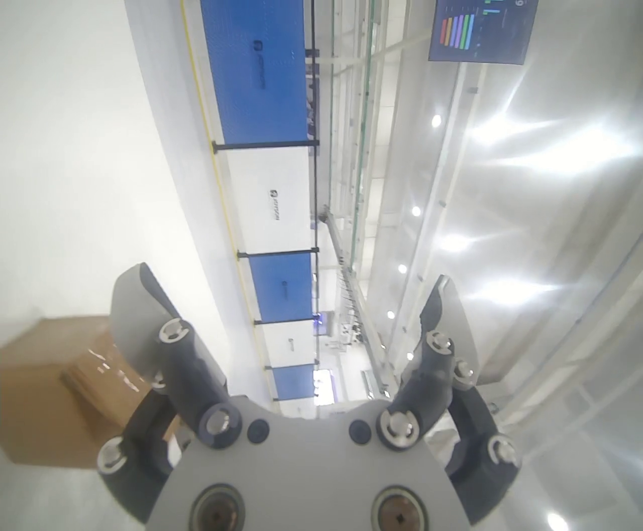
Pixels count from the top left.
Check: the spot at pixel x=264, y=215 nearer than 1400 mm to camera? No
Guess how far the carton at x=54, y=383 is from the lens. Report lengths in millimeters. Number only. 190
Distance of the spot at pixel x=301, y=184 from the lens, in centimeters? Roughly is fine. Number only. 313
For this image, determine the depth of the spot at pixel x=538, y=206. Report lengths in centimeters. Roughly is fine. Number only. 368
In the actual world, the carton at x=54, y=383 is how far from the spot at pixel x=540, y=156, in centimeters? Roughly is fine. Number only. 528
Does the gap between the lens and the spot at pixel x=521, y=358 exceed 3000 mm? Yes
